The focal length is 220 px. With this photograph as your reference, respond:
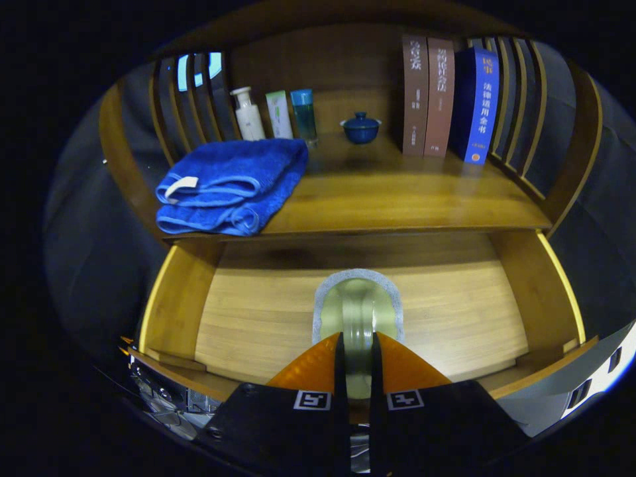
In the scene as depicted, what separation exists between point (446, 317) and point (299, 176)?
29.6cm

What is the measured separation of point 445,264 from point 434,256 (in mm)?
22

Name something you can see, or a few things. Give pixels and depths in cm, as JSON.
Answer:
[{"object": "folded blue terry towel", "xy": [229, 181], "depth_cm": 22.2}, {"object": "white pump bottle", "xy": [248, 114], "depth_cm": 32.4}, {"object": "small dark blue lidded cup", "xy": [361, 127], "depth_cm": 31.5}, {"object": "wooden countertop", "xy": [395, 199], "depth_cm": 22.9}, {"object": "blue book", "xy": [477, 106], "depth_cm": 19.0}, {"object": "white-and-green tube", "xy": [279, 114], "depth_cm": 33.4}]

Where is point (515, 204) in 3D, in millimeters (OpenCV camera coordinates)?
(246, -56, 188)

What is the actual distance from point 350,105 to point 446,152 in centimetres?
23.2

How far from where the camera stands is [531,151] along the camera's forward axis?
16.2 centimetres

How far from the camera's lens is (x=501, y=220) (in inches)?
6.87

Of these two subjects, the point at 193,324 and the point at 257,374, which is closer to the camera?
the point at 257,374

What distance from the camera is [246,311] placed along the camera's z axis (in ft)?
0.975

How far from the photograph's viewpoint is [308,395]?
0.059m

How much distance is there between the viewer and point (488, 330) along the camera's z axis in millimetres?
193

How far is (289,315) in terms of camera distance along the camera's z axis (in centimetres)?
28.0

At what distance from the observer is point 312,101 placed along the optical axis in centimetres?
30.7

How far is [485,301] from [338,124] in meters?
0.481

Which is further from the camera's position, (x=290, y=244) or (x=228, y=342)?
(x=290, y=244)

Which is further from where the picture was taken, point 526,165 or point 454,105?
point 454,105

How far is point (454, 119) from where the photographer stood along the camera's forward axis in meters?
0.267

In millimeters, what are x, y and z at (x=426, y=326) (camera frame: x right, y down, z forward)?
(132, 129, 226)
